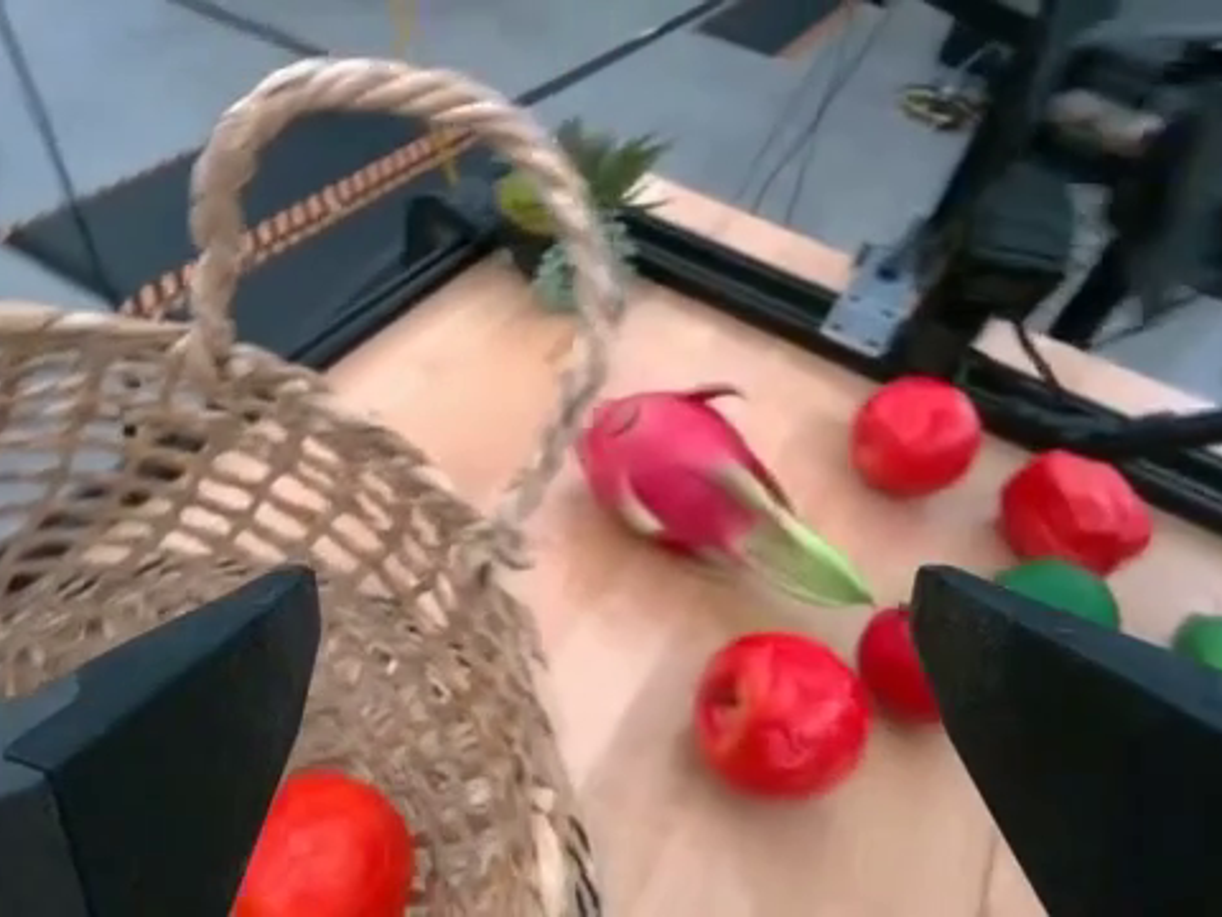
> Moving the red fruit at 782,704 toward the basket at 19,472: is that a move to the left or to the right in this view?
left
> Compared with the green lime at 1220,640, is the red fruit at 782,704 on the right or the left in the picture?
left
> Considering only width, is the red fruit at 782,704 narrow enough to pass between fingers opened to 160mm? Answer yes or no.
Yes
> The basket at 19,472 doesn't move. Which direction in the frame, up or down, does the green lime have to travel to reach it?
up
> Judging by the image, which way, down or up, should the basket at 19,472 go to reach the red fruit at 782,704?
down
